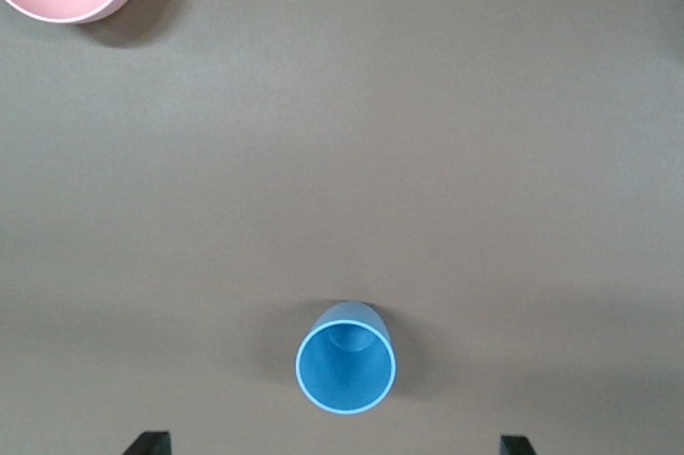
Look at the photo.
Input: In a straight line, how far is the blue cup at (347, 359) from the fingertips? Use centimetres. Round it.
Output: About 37 centimetres.
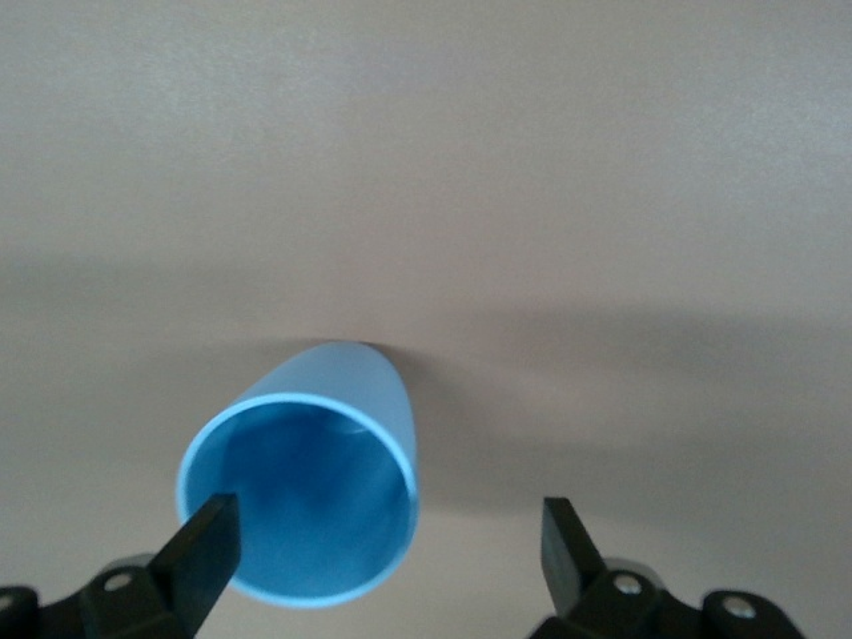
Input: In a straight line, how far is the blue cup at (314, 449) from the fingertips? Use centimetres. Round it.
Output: About 10 centimetres.
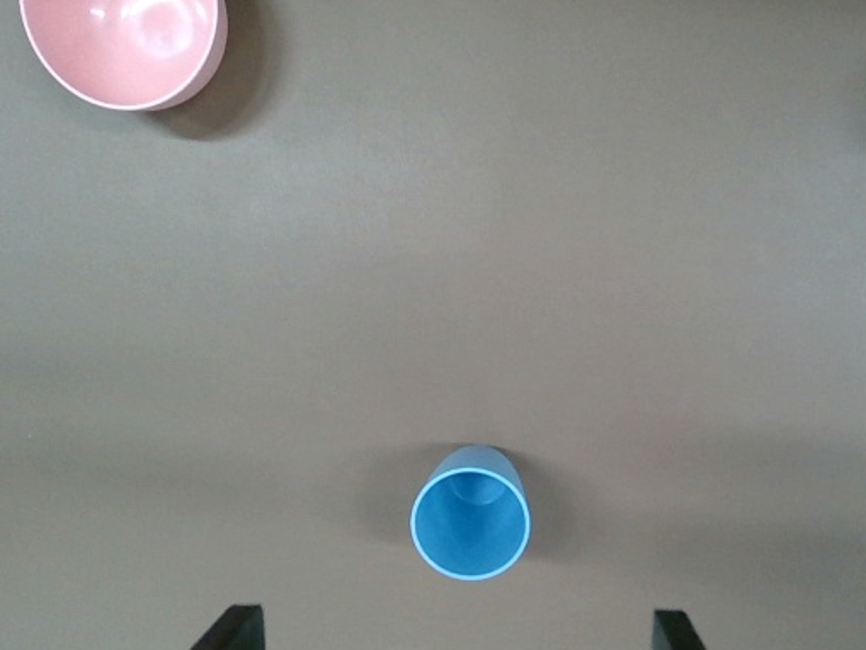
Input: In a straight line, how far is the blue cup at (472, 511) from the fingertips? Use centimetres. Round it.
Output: About 36 centimetres.
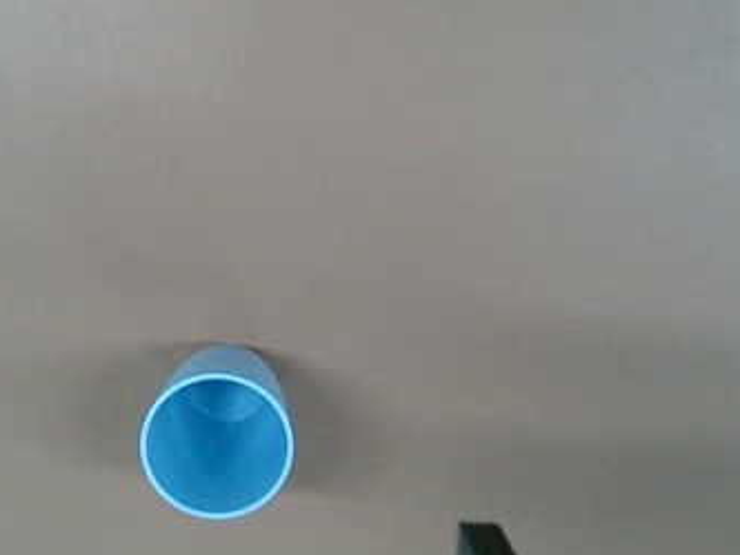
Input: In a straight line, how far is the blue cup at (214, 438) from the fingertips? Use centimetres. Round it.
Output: About 36 centimetres.
